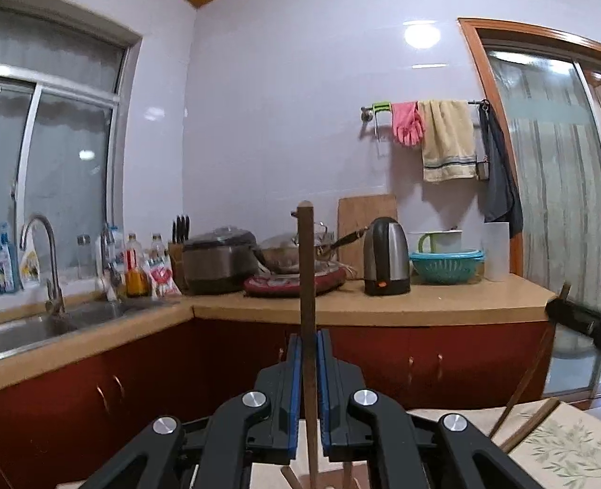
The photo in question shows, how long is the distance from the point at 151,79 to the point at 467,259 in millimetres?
1868

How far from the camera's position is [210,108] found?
1569 millimetres

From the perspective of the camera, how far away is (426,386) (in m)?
0.629

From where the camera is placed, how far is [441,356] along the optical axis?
61.7cm

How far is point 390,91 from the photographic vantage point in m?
1.177

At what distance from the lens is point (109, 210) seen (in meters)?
1.269

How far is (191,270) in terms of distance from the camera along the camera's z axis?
1.050m

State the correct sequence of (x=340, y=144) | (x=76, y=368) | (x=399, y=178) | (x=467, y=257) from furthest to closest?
(x=340, y=144) > (x=399, y=178) > (x=467, y=257) > (x=76, y=368)

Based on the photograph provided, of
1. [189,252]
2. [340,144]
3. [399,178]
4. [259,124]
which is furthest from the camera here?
[259,124]

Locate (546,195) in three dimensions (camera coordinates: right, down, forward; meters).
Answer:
(1.286, -0.298, 1.101)

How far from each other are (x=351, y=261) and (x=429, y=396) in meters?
0.673

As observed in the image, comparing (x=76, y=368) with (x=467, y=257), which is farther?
(x=467, y=257)

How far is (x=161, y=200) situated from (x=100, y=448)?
129.9 cm

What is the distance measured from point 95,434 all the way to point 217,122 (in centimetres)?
159.4

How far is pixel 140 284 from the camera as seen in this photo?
1080 millimetres

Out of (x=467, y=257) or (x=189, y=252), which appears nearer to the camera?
(x=467, y=257)

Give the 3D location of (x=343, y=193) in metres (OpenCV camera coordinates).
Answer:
(0.192, -0.231, 1.279)

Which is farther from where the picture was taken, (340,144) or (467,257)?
(340,144)

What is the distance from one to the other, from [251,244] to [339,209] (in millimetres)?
414

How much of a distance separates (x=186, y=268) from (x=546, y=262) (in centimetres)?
173.6

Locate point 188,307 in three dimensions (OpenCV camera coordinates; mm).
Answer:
(-370, 200, 885)

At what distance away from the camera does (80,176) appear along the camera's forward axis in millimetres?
1172

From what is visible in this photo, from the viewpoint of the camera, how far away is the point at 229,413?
0.065 metres
